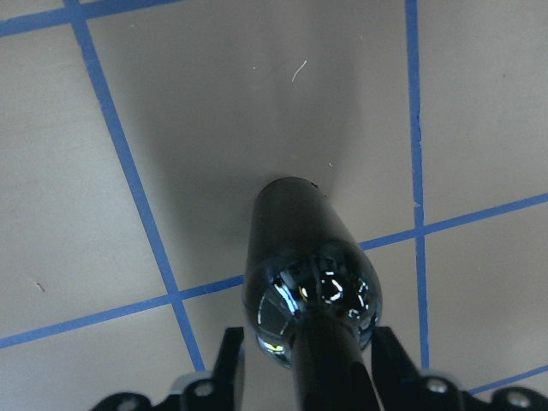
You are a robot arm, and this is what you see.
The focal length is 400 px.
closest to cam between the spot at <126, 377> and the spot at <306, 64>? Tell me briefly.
I'd say the spot at <306, 64>.

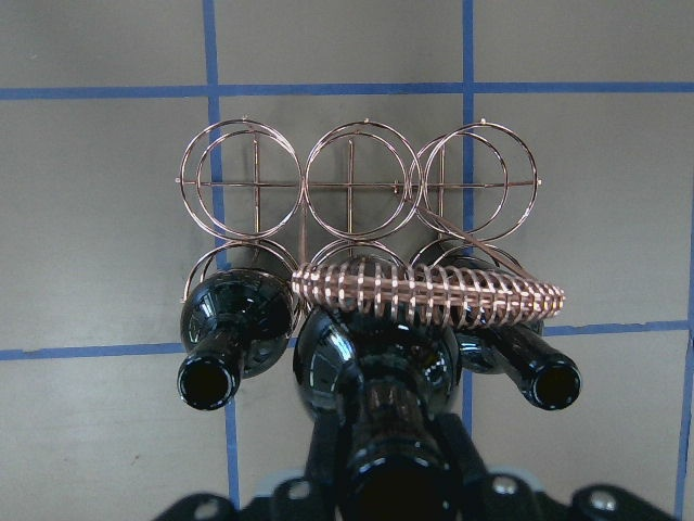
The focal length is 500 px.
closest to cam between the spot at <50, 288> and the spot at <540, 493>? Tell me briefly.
I'd say the spot at <540, 493>.

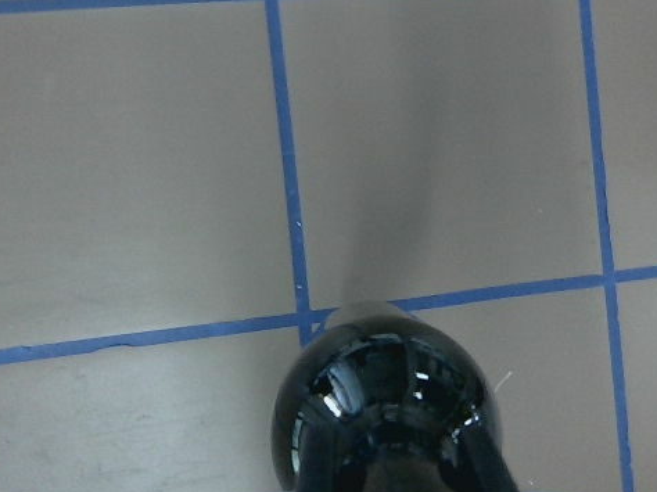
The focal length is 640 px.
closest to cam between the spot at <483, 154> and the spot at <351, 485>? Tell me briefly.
I'd say the spot at <351, 485>.

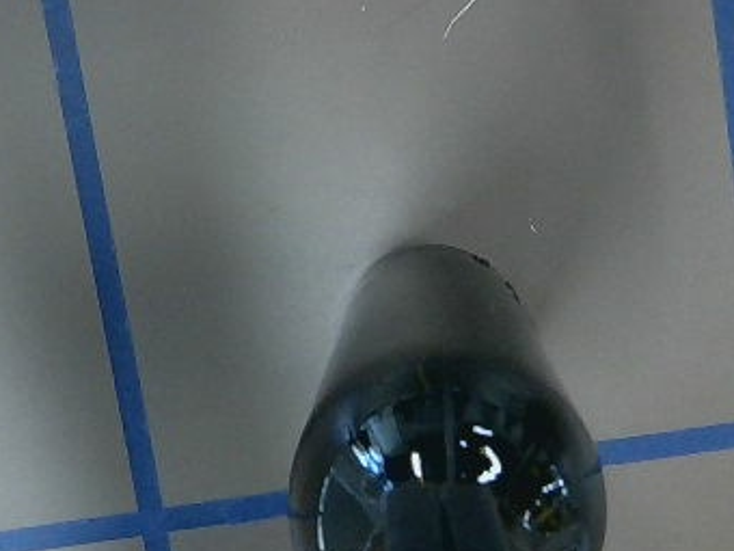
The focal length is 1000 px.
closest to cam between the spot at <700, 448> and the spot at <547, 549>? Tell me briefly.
I'd say the spot at <547, 549>.

